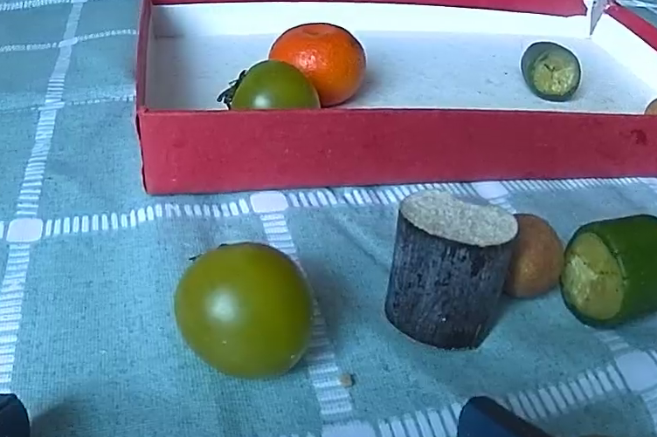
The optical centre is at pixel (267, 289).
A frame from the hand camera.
Write the position of the dark cylinder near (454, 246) relative to the camera as x, y, z, in inches, using the axes x forward, y right, z down. 6.5, 2.2, 0.0
